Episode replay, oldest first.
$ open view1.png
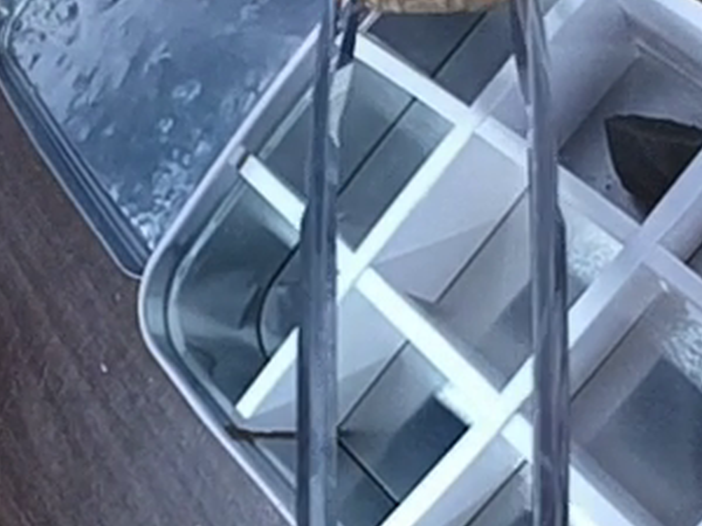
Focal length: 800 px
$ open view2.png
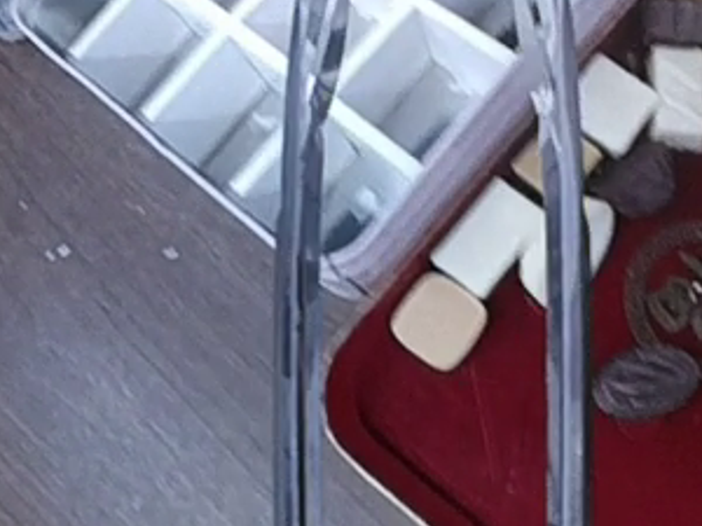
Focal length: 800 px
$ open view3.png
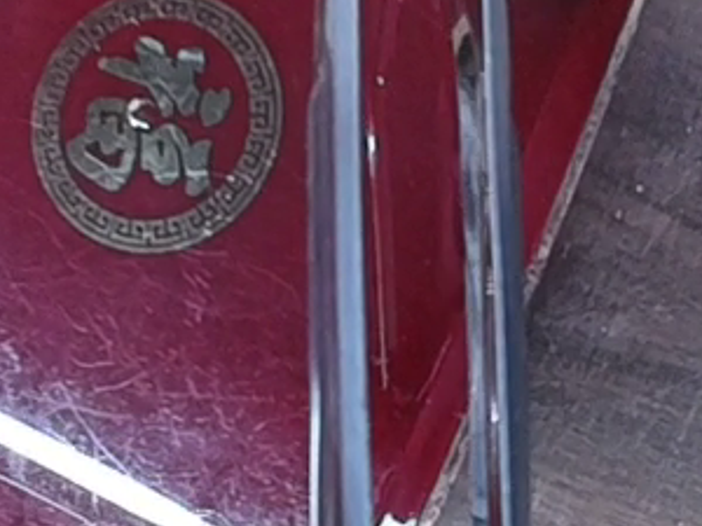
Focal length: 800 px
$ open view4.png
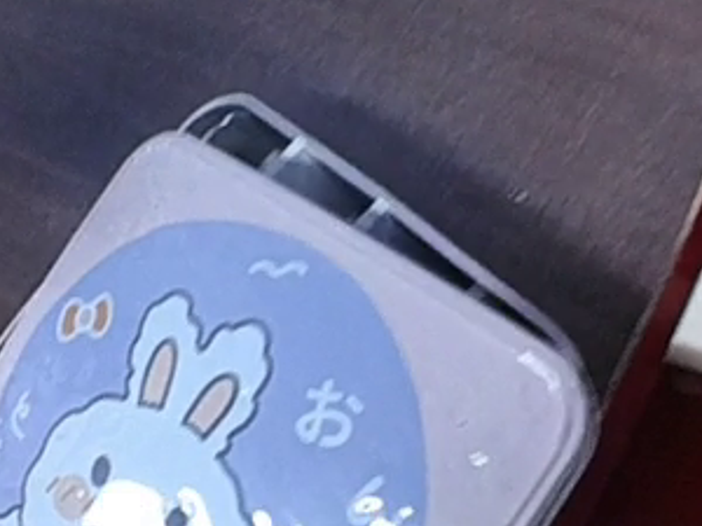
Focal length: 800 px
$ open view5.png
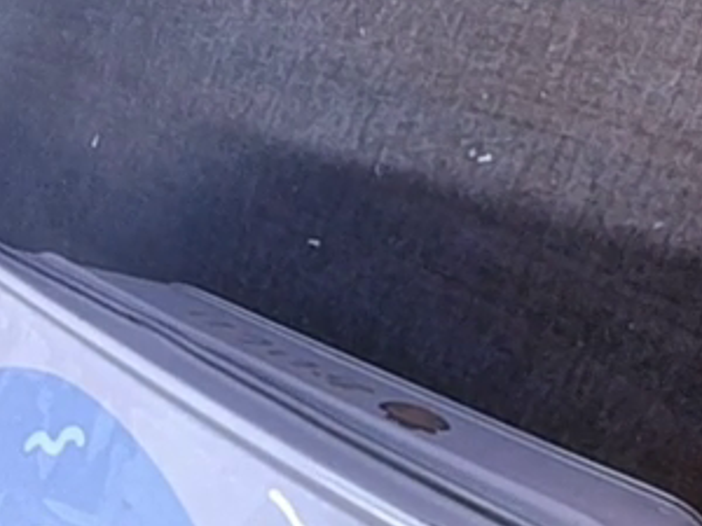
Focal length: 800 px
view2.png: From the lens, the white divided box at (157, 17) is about 28.8 centimetres away.
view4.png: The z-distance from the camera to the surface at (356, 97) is 34.3 centimetres.
